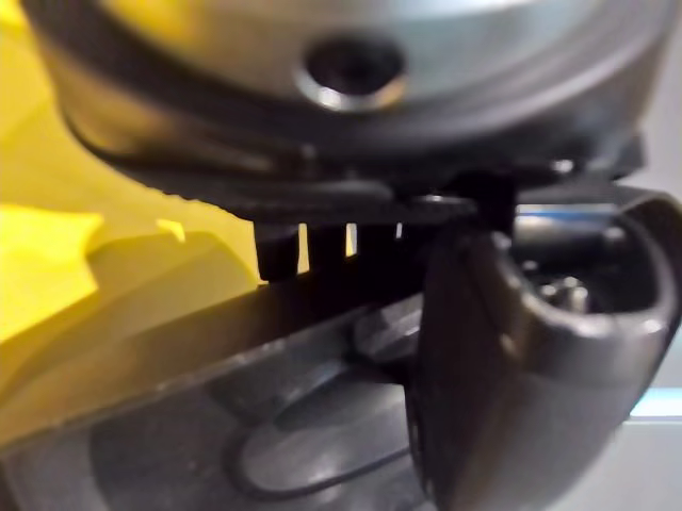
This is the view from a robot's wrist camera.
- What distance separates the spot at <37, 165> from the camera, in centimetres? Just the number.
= 11.2
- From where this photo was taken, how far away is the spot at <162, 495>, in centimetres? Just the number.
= 8.3
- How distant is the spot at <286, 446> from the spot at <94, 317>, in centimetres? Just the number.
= 9.1
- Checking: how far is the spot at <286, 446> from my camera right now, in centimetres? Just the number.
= 8.6
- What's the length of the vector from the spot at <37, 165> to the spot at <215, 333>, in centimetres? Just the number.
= 10.1
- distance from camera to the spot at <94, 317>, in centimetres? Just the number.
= 11.9
